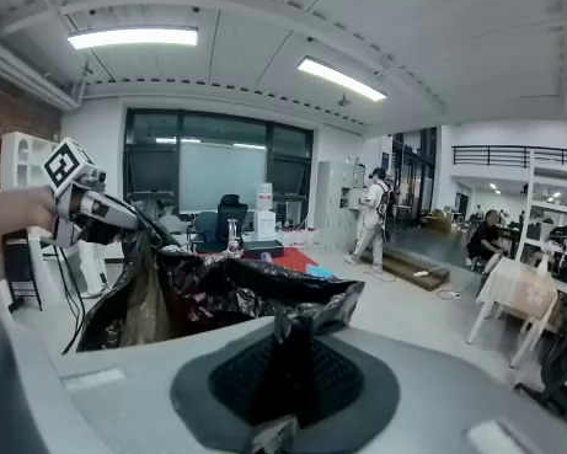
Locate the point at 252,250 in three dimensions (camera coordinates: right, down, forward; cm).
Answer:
(-19.3, 14.7, 115.0)

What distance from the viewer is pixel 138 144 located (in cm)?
259.0

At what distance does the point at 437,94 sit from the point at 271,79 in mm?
2564

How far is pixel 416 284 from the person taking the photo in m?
2.425

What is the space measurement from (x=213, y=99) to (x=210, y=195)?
1.671m

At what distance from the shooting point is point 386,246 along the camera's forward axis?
11.502 feet

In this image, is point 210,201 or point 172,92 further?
point 210,201

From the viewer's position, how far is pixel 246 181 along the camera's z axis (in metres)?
3.540

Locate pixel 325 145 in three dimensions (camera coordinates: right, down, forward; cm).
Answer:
(87.5, -171.2, 366.5)

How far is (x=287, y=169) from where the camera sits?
382.3cm

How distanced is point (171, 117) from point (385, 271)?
4664mm

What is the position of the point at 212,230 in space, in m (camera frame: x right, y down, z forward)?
(-1.111, 0.057, 2.786)

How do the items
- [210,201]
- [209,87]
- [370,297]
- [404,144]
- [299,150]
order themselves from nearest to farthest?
[370,297]
[209,87]
[210,201]
[299,150]
[404,144]

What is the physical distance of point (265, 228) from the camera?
309.0 cm

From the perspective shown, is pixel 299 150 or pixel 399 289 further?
pixel 299 150

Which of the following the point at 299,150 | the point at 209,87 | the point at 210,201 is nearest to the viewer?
the point at 209,87

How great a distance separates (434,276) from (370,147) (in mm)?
3318

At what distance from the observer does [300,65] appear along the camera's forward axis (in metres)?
1.525

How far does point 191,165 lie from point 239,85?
5.231ft

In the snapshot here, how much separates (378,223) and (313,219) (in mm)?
1428

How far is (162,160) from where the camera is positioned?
9.328ft

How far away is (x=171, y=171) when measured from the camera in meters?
2.939

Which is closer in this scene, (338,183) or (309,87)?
(309,87)
